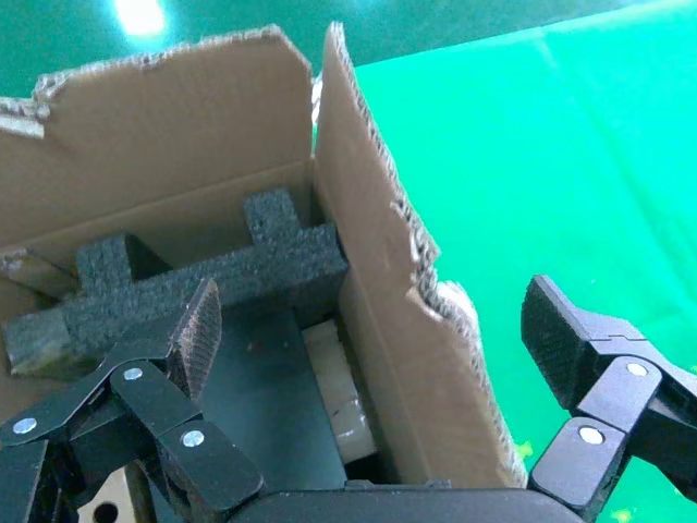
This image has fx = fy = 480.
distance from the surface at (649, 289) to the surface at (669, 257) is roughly 4.2 cm
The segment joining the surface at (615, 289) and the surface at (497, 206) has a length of 14.2 cm.
